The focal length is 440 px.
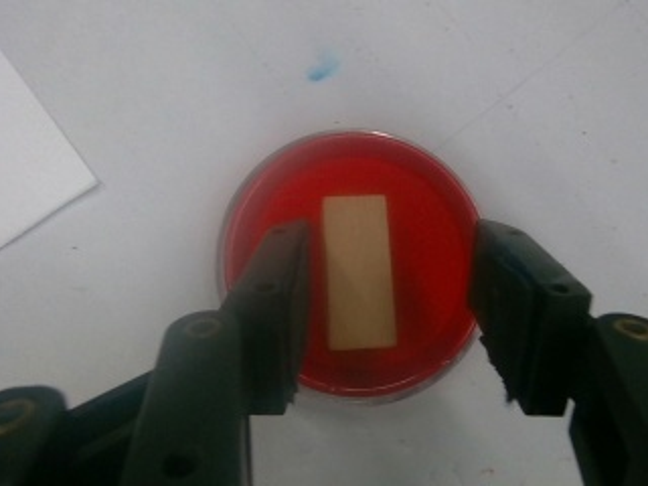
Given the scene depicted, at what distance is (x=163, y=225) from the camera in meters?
0.138

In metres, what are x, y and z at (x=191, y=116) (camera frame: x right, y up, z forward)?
(-0.043, 0.041, 0.146)

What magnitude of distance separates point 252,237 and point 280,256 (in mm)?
42

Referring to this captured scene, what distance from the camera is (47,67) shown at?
0.147 metres

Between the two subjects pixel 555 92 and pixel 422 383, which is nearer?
pixel 422 383

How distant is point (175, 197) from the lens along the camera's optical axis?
0.140m

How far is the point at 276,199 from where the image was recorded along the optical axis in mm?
129

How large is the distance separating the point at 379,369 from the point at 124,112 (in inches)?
4.43

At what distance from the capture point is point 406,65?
0.153 meters

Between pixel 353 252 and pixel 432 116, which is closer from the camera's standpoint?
pixel 353 252

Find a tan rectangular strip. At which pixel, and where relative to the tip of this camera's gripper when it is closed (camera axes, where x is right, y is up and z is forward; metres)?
(359,272), offset (-0.010, 0.001, -0.025)

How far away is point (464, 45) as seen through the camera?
0.512 feet

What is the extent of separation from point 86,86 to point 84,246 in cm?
5.2

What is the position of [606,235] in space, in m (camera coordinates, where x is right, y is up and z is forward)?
(0.098, 0.002, 0.145)

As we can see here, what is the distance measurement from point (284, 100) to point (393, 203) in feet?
0.172

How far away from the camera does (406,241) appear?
128mm

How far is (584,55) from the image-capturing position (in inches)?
6.22

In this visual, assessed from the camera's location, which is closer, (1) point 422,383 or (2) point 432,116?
(1) point 422,383
